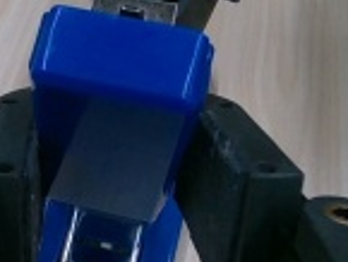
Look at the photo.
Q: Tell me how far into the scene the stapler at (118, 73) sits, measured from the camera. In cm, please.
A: 8.1 cm.
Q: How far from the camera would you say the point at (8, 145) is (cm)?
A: 8.3 cm.
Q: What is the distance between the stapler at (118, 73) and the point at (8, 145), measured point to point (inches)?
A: 0.9 in.
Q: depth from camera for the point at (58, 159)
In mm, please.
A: 95 mm.
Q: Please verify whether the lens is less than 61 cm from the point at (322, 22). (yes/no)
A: Yes.
